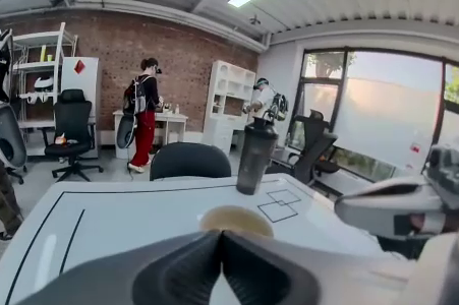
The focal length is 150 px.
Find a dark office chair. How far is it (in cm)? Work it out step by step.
Location: (190, 163)
Opposite edges: (151, 161), (227, 158)
Size in the image = √((227 − 151)² + (161 − 158)²) = 76 px
Physical size ≈ 42.2 cm
Depth = focal length × physical size ÷ size in the image = 150 × 42.2 ÷ 76 = 83.3 cm
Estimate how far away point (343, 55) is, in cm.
211.1
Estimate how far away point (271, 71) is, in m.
3.306
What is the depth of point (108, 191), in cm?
33.2
